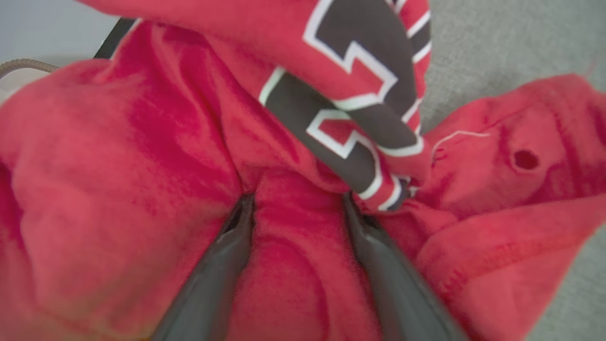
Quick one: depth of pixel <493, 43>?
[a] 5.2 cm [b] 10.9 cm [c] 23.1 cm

[b] 10.9 cm

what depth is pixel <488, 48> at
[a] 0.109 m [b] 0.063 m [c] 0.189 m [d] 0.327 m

[a] 0.109 m

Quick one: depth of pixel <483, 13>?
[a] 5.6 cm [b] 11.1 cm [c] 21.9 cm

[b] 11.1 cm

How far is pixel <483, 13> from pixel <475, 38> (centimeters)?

1.6 cm.

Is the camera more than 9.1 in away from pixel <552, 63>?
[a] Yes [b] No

[b] No

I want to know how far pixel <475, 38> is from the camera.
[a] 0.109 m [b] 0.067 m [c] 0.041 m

[a] 0.109 m

